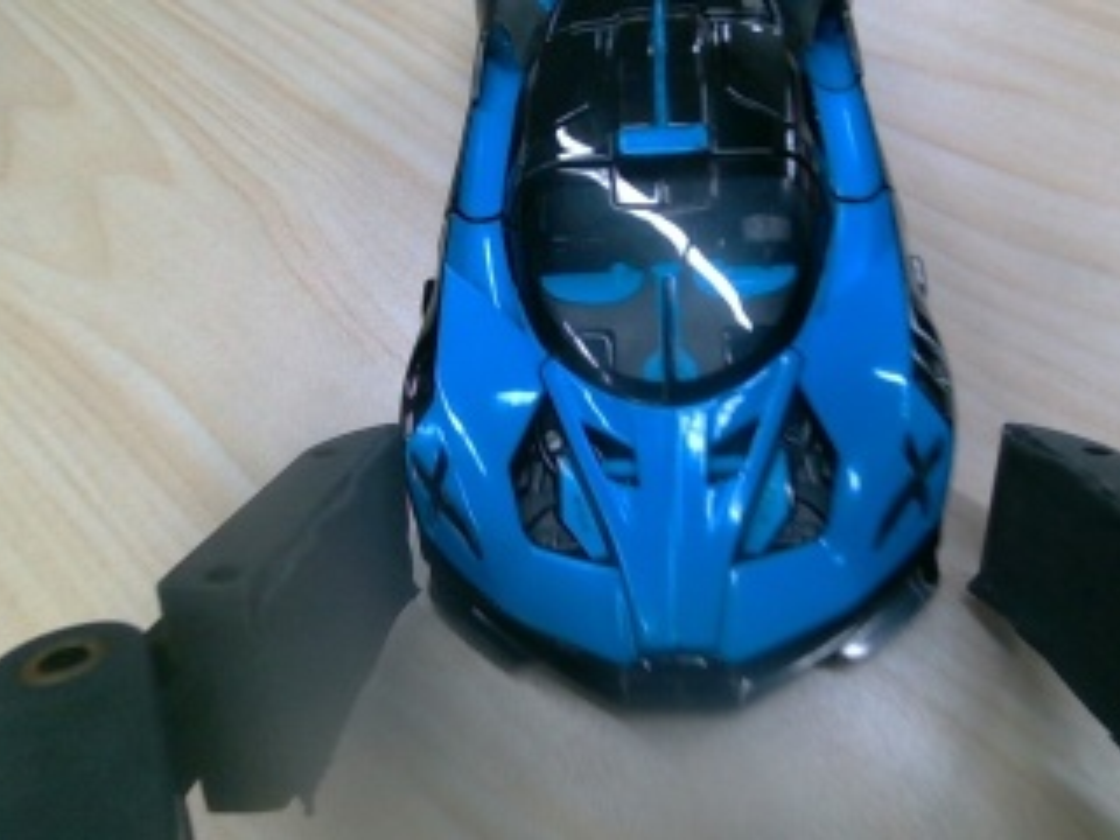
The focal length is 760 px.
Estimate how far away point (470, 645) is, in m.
0.10
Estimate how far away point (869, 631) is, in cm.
9.2
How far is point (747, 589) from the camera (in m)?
0.09
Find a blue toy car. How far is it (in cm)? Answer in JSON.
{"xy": [677, 428], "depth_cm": 9.2}
